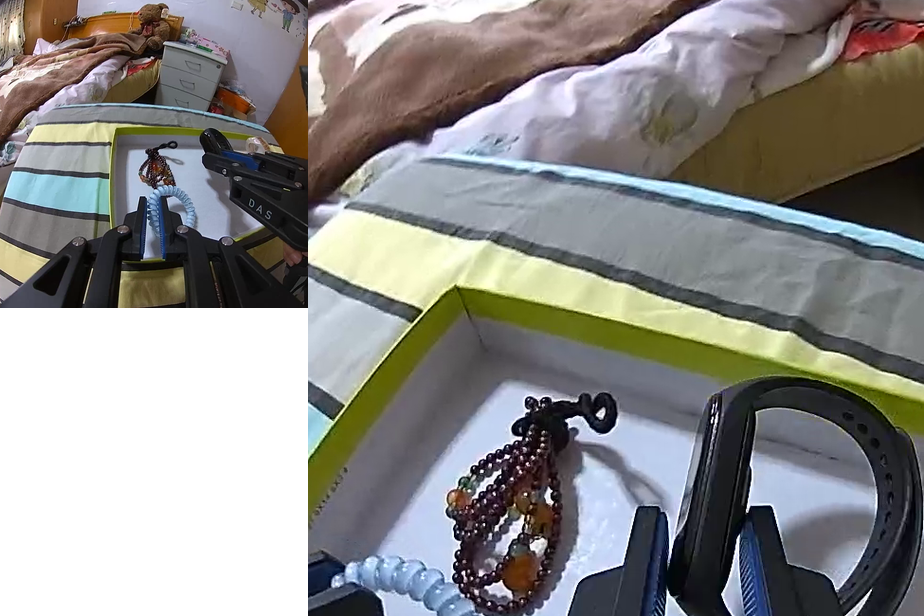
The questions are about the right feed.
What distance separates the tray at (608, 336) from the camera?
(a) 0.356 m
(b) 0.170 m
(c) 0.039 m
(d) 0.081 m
(b) 0.170 m
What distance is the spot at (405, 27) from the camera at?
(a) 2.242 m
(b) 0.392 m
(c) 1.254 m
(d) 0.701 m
(d) 0.701 m
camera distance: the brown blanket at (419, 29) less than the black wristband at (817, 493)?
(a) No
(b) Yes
(a) No
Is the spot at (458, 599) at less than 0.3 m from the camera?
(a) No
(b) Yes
(b) Yes
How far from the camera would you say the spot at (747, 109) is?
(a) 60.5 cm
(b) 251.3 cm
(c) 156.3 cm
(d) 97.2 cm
(a) 60.5 cm
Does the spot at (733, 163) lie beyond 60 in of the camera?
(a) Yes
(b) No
(b) No
